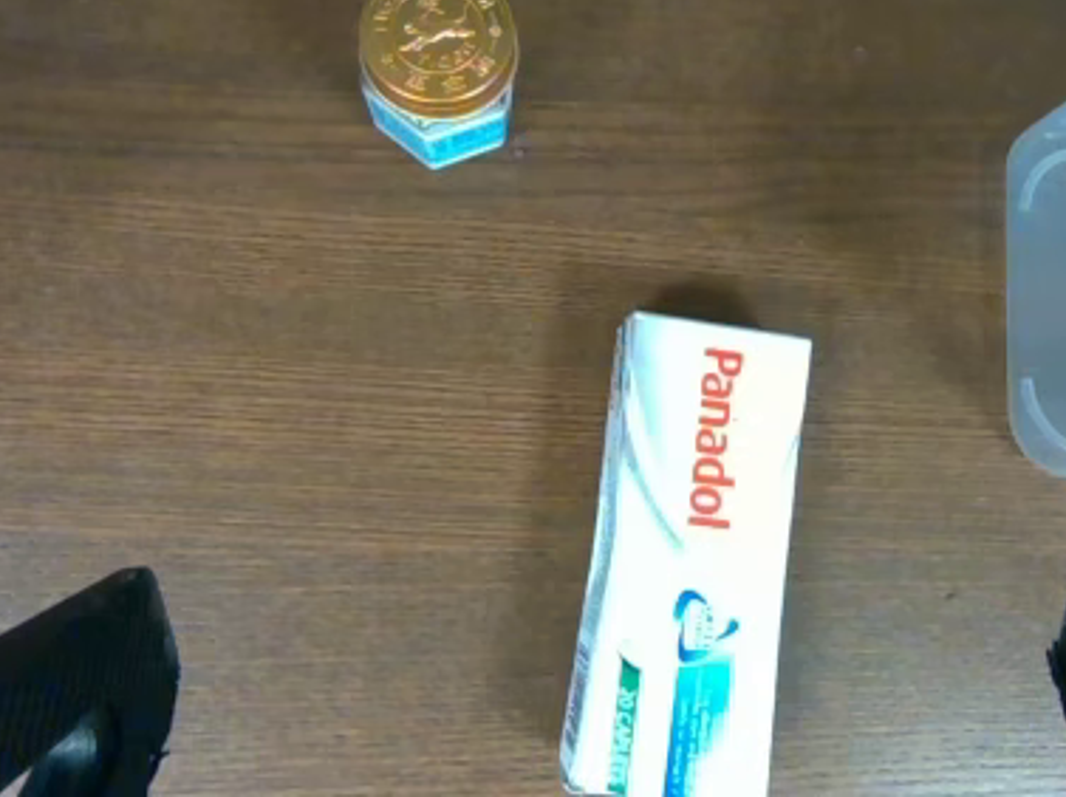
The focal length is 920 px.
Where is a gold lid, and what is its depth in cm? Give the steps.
Location: (436, 24)
Edges: (360, 40), (516, 40)
Size in pixels = 516 − 360 = 156 px
Actual size ≈ 3.9 cm
Distance = focal length × actual size ÷ size in pixels = 920 × 3.9 ÷ 156 = 23.0 cm
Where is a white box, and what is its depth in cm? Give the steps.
Location: (668, 707)
Edges: (595, 552), (781, 570)
Size in pixels = √((781 − 595)² + (570 − 552)²) = 187 px
Actual size ≈ 4.9 cm
Distance = focal length × actual size ÷ size in pixels = 920 × 4.9 ÷ 187 = 24.1 cm
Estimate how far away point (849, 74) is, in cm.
30.2
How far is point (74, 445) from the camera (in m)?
0.25
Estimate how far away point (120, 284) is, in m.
0.26
